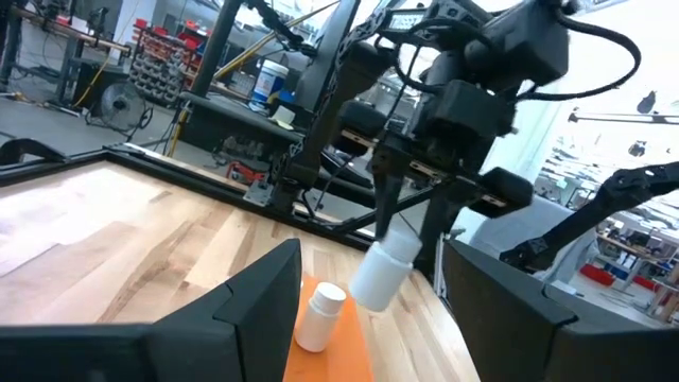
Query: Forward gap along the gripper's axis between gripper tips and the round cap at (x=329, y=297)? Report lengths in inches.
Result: 9.1 in or so.
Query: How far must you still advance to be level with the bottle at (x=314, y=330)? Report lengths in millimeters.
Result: 220 mm ahead.
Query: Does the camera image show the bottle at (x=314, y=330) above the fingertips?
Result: No.
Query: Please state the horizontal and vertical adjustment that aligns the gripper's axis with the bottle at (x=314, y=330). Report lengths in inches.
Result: Go 1.7 in left and 8.9 in down.
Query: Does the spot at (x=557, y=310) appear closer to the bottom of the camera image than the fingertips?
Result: Yes.
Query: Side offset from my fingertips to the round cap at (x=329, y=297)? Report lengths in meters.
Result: Probably 0.026 m left.
